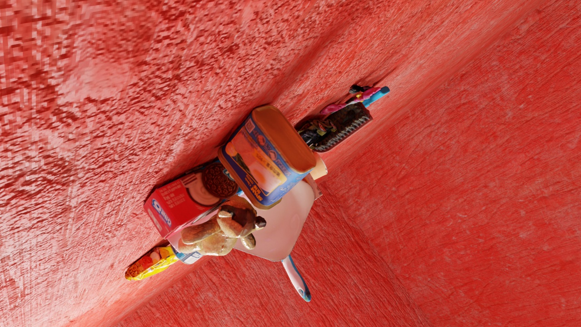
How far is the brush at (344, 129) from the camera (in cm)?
89.0
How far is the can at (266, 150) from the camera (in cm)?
50.9
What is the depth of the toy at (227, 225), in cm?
55.1
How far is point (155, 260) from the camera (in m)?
0.91
